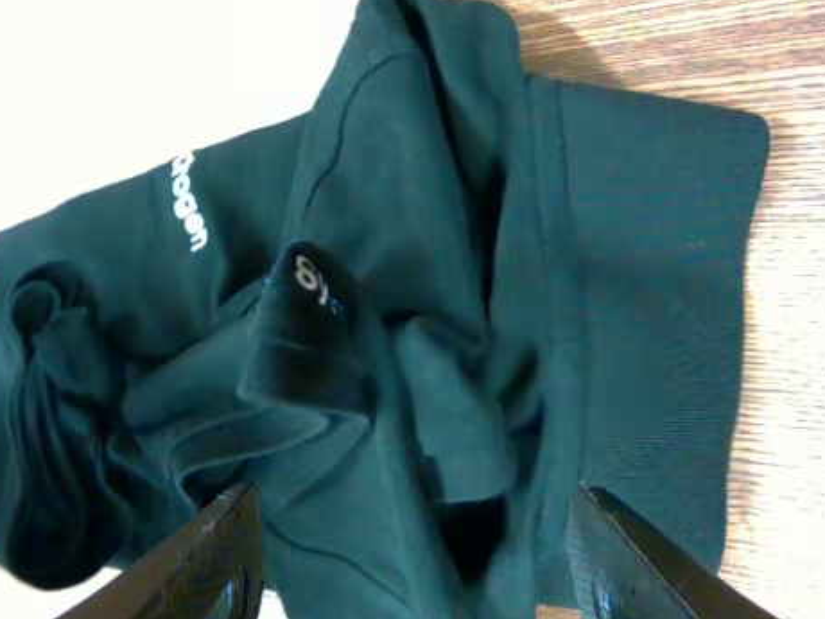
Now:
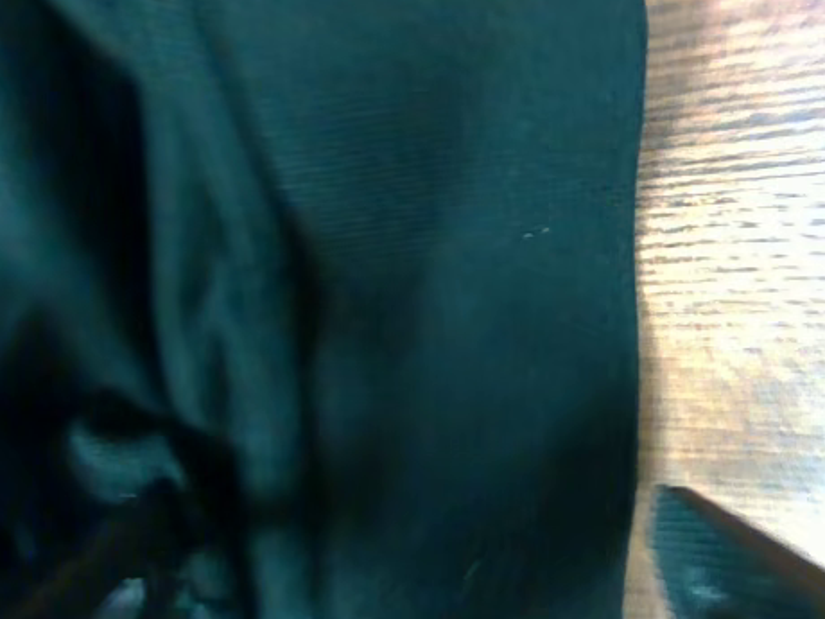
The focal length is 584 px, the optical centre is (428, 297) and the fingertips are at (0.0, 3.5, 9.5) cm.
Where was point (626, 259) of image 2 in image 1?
[742, 265]
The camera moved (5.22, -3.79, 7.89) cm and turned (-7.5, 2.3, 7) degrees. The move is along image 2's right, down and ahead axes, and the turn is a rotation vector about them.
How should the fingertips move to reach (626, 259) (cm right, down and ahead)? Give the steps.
Match in image 1: (742, 265)
Lens distortion: small
Corrected for the turn = (742, 265) rotated by (7.5, -2.3, -7) degrees = (707, 152)
Parallax in y = 152 − 259 = -107 px
Pixels from centre = 152 − 297 = -145 px
Depth = (focal length × move down − pixels from centre × move ahead) / parallax = (584 × (-3.79) − (-145) × 7.89) / (-107) = (-2213.36 − (-1144.05)) / (-107) = -1069.31 / (-107) = 10.0 cm
Right of the camera = (x − centre x) × depth / focal length = (626 − 428) × 10.0 / 584 = 3.4 cm
Down from the camera = (y − centre y) × depth / focal length = (259 − 297) × 10.0 / 584 = -0.7 cm
Offset = (right, down, depth) − fingertips = (3.4, -0.7, 10.0) − (0.0, 3.5, 9.5) = (3.4, -4.2, 0.5) cm
Would the fingertips close on that exact spot? no
